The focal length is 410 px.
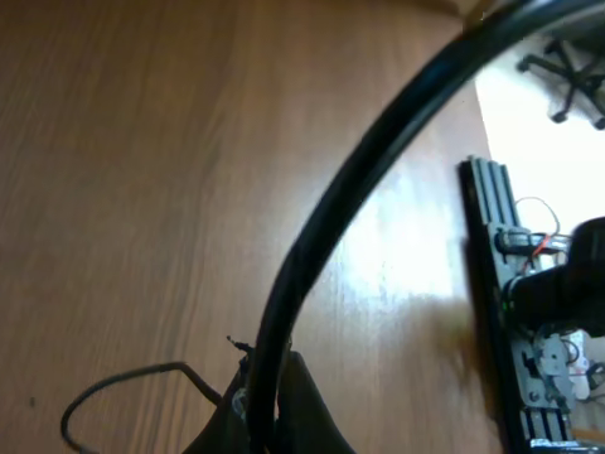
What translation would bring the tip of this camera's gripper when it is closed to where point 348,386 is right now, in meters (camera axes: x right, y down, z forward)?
(0.048, 0.113, 0.283)

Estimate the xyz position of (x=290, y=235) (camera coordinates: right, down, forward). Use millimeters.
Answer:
(-13, 8, 420)

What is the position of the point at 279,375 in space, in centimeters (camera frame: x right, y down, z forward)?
(-0.4, 2.7, 7.3)

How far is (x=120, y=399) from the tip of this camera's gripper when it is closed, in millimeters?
270

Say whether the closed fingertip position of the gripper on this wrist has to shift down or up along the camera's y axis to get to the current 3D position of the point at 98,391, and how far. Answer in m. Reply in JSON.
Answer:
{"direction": "down", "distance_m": 0.092}

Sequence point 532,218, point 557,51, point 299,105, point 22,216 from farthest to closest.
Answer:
point 557,51, point 532,218, point 299,105, point 22,216

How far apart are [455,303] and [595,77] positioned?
2669 millimetres

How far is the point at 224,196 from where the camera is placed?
41.1 cm

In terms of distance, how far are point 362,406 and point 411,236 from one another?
0.647 feet

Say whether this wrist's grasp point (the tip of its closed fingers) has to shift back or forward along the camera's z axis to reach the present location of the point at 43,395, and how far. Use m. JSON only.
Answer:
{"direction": "forward", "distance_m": 0.195}

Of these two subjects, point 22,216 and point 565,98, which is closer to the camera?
point 22,216

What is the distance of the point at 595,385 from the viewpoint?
155.7 centimetres

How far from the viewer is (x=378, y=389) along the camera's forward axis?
1.272 feet

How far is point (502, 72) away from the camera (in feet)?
7.26

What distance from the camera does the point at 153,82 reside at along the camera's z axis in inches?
17.13

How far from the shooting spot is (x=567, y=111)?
7.294ft

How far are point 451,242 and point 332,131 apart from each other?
0.640 feet

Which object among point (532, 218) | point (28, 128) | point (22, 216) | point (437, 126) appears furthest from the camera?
point (532, 218)

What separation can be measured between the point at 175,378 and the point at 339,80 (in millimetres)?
412

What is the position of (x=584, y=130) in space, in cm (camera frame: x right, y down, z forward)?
(151.2, -51.8, 225.9)

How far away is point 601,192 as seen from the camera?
208.0 centimetres

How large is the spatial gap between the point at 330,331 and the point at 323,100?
286 millimetres

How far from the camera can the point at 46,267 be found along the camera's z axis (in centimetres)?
32.5

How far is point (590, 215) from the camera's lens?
1968 mm

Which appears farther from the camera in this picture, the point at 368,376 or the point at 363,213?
the point at 363,213

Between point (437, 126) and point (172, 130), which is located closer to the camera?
point (172, 130)

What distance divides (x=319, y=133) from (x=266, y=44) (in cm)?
14.1
